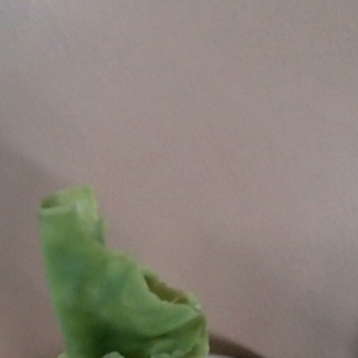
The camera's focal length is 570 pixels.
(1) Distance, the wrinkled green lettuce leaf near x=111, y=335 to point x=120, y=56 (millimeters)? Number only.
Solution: 161
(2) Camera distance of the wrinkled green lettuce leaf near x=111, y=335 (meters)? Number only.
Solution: 0.142
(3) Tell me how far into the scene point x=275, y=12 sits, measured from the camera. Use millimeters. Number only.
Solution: 267
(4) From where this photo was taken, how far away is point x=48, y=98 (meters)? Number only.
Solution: 0.273
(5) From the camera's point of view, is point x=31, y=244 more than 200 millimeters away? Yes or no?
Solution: Yes.
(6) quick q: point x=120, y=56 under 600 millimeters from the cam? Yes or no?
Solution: Yes.
